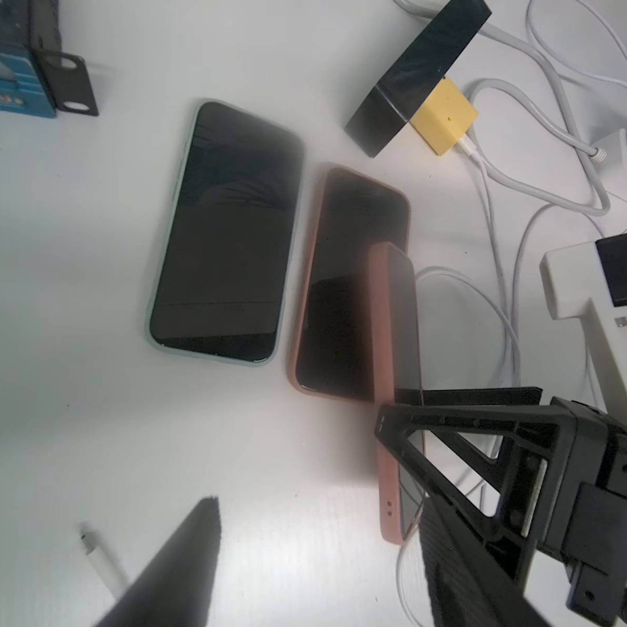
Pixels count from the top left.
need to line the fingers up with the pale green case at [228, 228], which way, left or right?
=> left
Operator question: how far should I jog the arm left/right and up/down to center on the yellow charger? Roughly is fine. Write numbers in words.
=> right ninety-nine millimetres, up ninety-one millimetres
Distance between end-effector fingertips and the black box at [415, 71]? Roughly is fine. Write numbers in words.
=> two hundred fifty-five millimetres
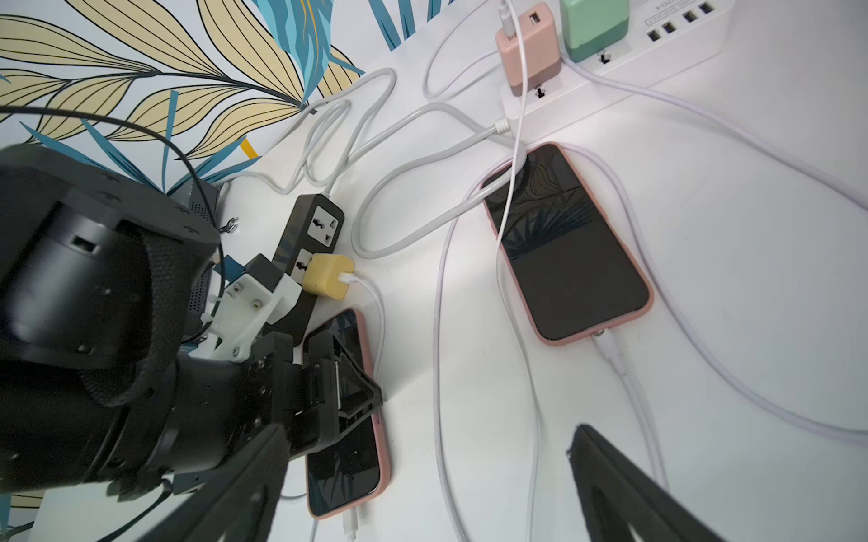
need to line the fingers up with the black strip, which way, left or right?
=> left
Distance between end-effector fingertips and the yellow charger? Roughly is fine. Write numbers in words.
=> two hundred thirty-eight millimetres
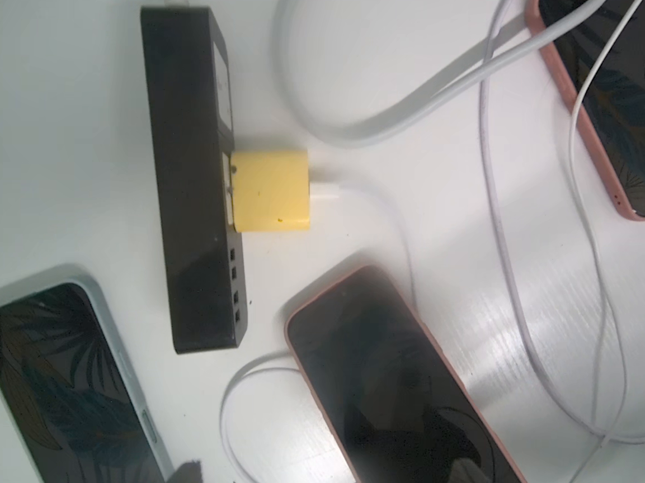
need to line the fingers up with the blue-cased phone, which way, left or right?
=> left
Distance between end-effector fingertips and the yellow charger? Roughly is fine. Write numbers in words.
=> one hundred thirty-nine millimetres
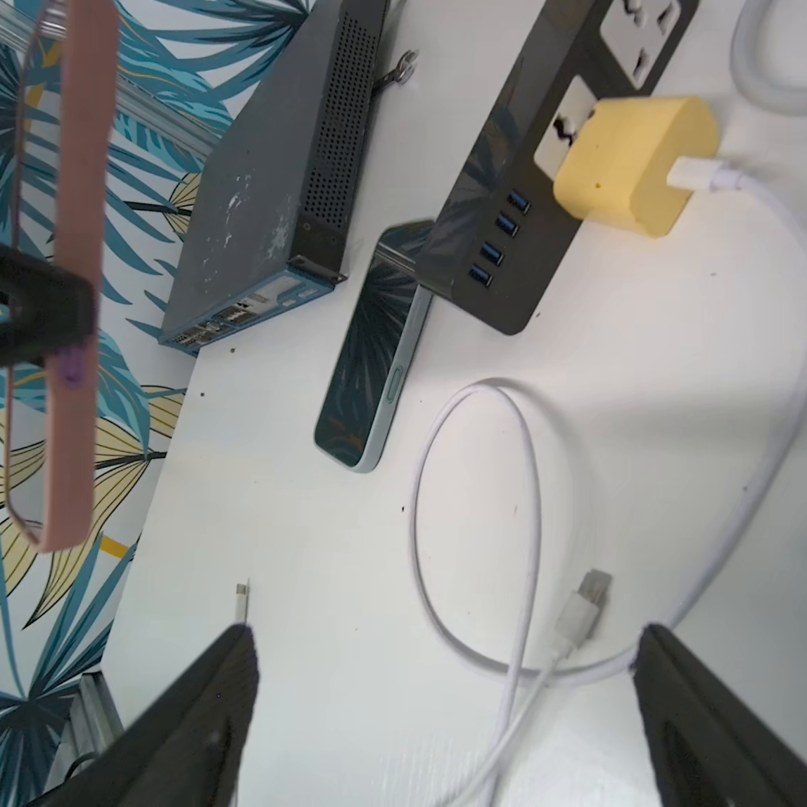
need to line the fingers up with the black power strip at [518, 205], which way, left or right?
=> right
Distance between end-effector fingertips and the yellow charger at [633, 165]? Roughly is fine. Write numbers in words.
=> one hundred fifty-one millimetres
